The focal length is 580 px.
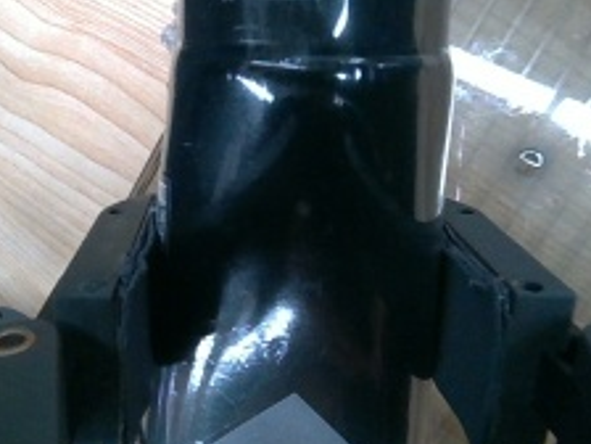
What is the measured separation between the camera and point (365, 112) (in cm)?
7.4

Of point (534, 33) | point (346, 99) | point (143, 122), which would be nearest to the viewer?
point (346, 99)

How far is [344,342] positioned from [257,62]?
39 millimetres

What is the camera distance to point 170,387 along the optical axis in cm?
8.2

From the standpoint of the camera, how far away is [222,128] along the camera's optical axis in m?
0.075

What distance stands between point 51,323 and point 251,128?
0.116 feet

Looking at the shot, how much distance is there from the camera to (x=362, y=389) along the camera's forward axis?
8.0 centimetres

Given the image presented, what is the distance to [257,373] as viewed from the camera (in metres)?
0.079

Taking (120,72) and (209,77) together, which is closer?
(209,77)

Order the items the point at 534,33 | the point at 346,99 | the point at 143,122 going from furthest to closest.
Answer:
the point at 143,122 → the point at 534,33 → the point at 346,99

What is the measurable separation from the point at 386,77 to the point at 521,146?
0.128 meters

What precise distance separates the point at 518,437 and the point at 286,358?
3.2 centimetres

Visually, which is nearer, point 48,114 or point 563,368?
point 563,368

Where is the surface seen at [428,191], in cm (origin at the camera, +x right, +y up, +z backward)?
(1.8, 0.4, -8.1)

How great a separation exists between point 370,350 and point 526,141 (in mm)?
132

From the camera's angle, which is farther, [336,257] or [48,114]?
[48,114]

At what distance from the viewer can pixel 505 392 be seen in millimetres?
77

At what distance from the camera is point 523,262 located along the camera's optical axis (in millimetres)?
82

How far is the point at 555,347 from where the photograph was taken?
3.00 inches

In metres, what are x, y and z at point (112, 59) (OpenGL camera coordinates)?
(-0.075, 0.067, -0.227)

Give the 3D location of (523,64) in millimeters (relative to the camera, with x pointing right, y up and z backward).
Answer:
(71, 50, -187)

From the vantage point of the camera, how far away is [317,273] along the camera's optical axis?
0.078 meters

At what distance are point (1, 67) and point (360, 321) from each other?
23.1cm
